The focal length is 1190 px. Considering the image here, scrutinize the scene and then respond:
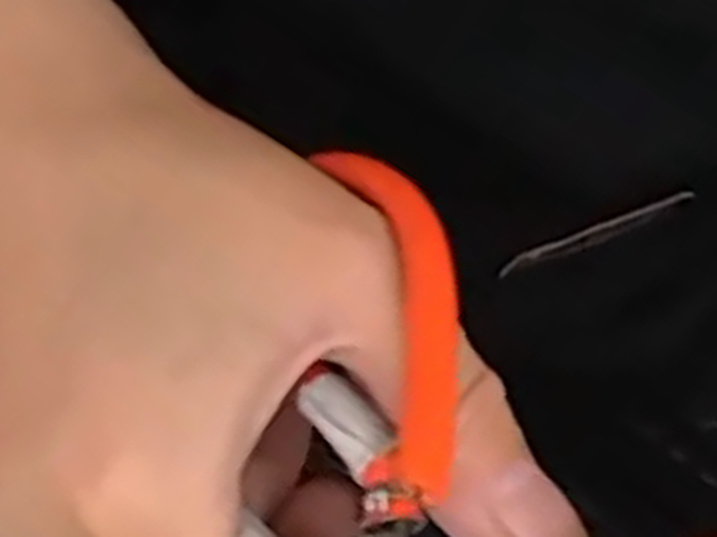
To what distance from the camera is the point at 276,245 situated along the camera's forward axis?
0.18 m

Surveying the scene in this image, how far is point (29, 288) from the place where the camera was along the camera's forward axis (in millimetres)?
177

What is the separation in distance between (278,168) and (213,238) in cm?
1.6

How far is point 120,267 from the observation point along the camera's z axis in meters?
0.18

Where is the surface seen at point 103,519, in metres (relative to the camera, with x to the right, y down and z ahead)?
(-0.036, 0.036, 0.166)

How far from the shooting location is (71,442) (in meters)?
0.17

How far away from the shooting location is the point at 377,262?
18.2 centimetres

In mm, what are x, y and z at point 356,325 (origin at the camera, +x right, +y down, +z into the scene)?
(-1, 8, 179)

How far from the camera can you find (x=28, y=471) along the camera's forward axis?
17.1cm

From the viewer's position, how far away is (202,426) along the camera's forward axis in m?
0.17

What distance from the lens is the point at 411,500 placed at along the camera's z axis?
165 millimetres

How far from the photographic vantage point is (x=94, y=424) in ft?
0.55

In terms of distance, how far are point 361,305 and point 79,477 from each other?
0.05 meters

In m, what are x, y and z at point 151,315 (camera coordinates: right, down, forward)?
(-0.030, 0.007, 0.174)
